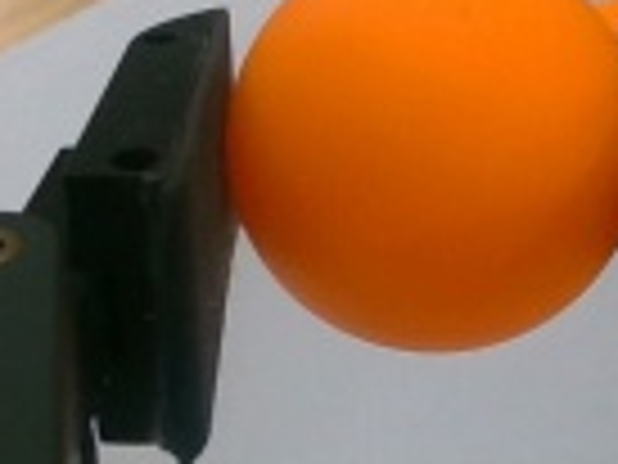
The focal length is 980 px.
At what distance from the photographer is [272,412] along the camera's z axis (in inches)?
12.31

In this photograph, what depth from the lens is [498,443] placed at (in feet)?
1.00

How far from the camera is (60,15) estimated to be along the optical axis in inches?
18.72

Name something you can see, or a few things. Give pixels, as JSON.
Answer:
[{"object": "held ball", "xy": [435, 146]}]

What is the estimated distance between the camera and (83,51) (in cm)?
42.3

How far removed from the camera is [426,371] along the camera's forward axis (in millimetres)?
321

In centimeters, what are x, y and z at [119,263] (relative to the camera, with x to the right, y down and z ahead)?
(-1.5, 0.2, 8.1)

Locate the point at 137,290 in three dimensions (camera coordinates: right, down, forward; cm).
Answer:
(-1.4, 0.5, 8.2)

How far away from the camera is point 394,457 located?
11.88 inches

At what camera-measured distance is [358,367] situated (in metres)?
0.32

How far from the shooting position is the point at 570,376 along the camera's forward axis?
12.55 inches
